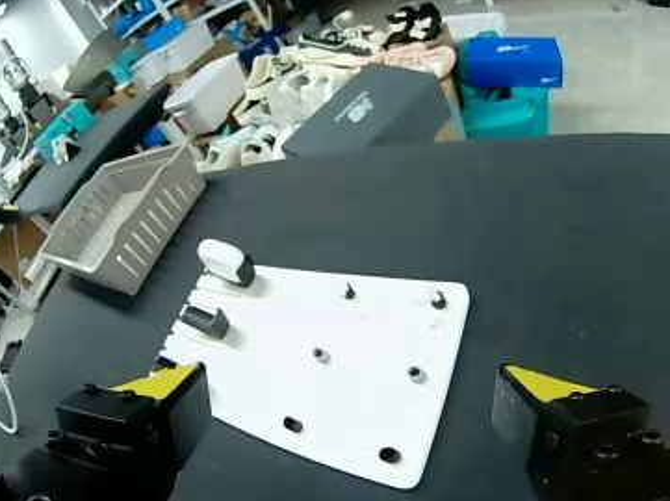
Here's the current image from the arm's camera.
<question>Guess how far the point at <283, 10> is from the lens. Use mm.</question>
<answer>3297 millimeters</answer>
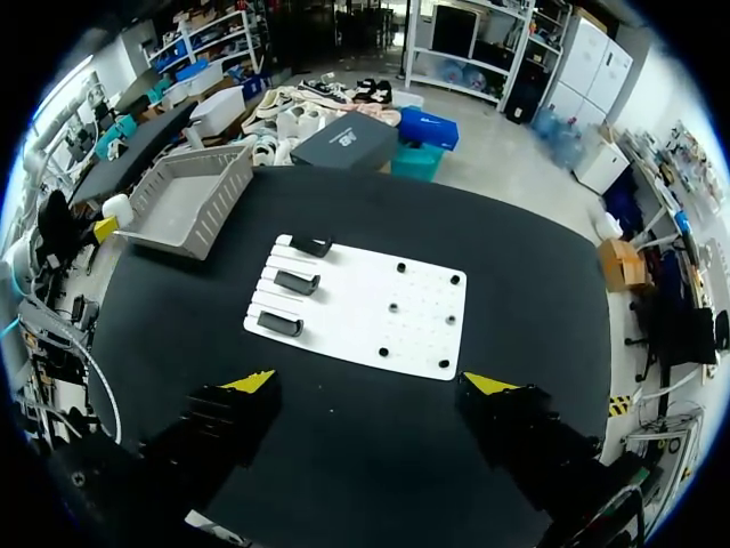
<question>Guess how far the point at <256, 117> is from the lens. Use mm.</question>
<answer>835 millimeters</answer>
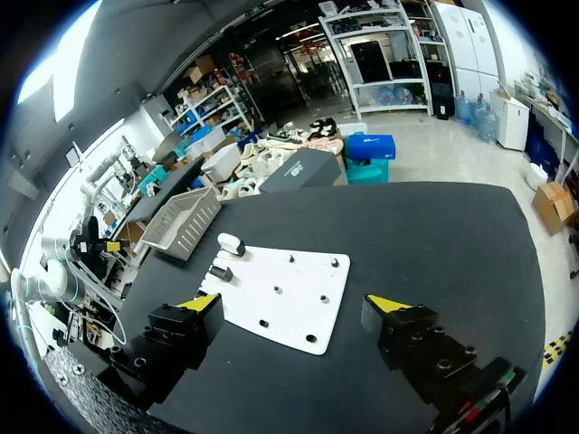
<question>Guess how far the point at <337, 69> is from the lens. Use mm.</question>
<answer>2628 millimeters</answer>
